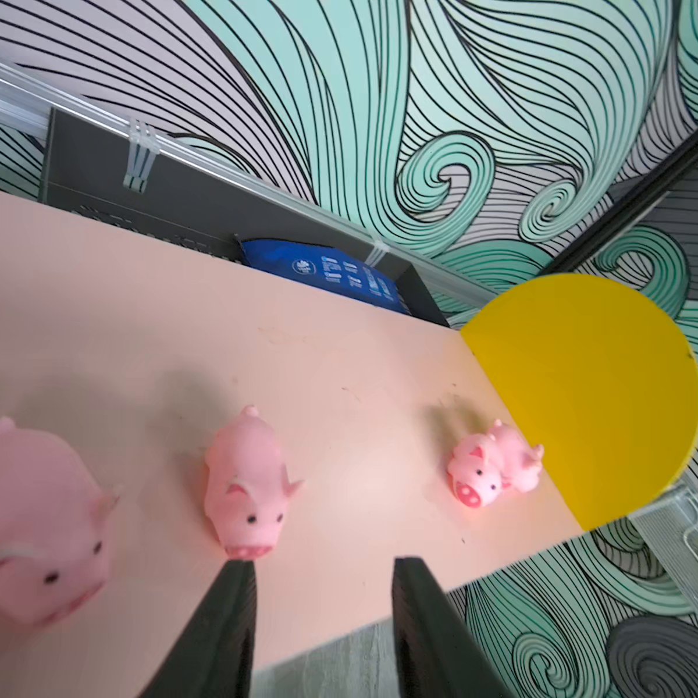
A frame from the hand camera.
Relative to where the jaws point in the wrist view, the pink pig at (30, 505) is 0.6 inches up.
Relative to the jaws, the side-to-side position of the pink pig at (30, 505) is 2.8 inches to the left.
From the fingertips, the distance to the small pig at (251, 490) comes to 1.8 inches.
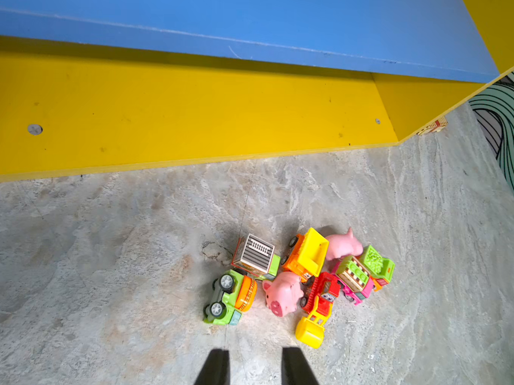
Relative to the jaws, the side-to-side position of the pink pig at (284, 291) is 1.0 inches to the right.
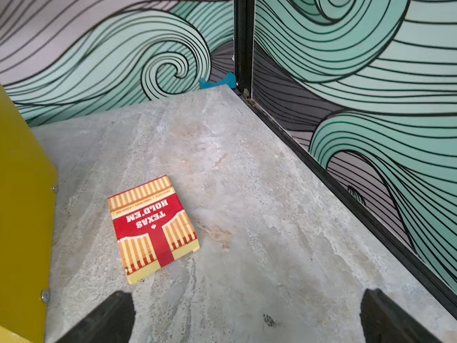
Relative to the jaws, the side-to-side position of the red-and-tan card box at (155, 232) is 3.3 inches to the left.
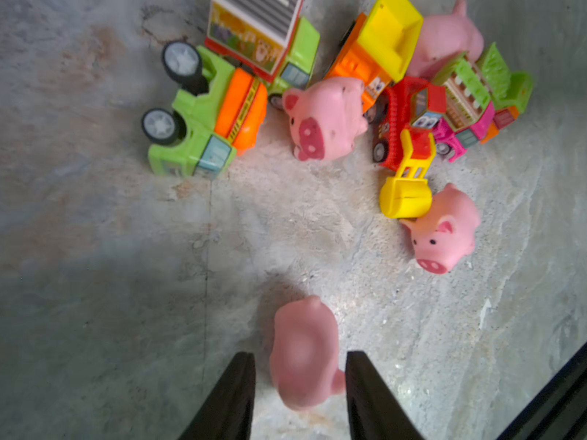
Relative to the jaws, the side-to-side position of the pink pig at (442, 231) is 3.0 inches to the right.
